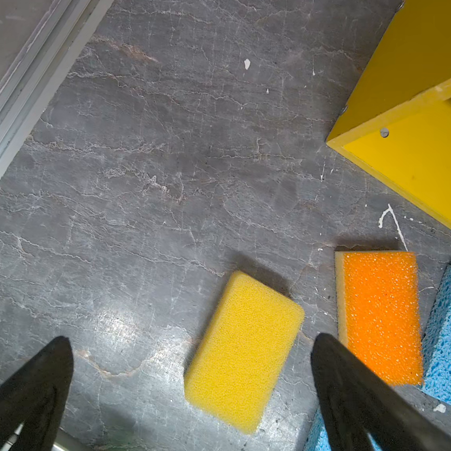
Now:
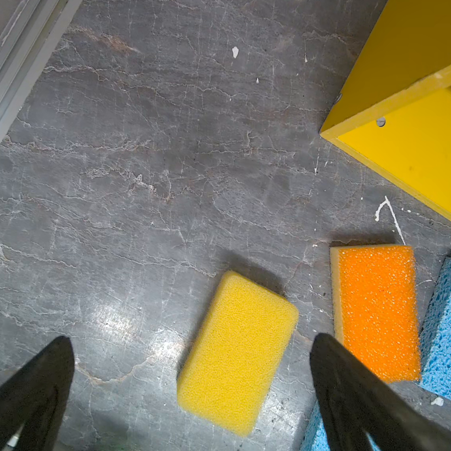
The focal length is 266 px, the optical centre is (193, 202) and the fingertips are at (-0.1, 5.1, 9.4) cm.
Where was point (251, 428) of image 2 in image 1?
[256, 426]
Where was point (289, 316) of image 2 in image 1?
[295, 316]
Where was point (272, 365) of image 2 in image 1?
[278, 363]
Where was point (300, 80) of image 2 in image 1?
[307, 92]
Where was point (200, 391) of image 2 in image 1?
[207, 387]
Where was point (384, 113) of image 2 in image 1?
[387, 123]
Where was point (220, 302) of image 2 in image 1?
[228, 300]
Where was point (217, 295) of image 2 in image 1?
[226, 293]
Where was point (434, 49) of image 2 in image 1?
[434, 64]
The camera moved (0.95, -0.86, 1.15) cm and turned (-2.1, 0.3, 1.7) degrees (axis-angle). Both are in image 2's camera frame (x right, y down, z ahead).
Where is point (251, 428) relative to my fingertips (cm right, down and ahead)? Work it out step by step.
Match in image 1: (256, 426)
Lens distortion: small
With the camera's turn undone = (256, 426) rotated by (2.1, -0.3, -1.7) degrees = (259, 408)
Disparity in y = 408 - 428 = -20 px
Pixels from centre = 408 - 202 = 206 px
Depth = (focal length * move down - pixels from centre * move ahead) / disparity = (266 * (-0.86) - 206 * 1.15) / (-20) = (-228.76 - 236.9) / (-20) = -465.66 / (-20) = 23.3 cm
Right of the camera ~ 5.1 cm
Down from the camera ~ 18.6 cm
Offset = (right, down, depth) - fingertips = (5.1, 18.6, 23.3) - (-0.1, 5.1, 9.4) = (5.2, 13.5, 13.9) cm
Between the fingers? no
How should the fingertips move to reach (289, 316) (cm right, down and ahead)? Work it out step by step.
Match in image 1: (295, 316)
Lens distortion: small
With the camera's turn undone = (295, 316) rotated by (2.1, -0.3, -1.7) degrees = (295, 301)
Disparity in y = 301 - 316 = -15 px
Pixels from centre = 301 - 202 = 99 px
Depth = (focal length * move down - pixels from centre * move ahead) / disparity = (266 * (-0.86) - 99 * 1.15) / (-15) = (-228.76 - 113.85) / (-15) = -342.61 / (-15) = 22.8 cm
Right of the camera ~ 8.2 cm
Down from the camera ~ 9.2 cm
Offset = (right, down, depth) - fingertips = (8.2, 9.2, 22.8) - (-0.1, 5.1, 9.4) = (8.3, 4.1, 13.4) cm
Between the fingers? no
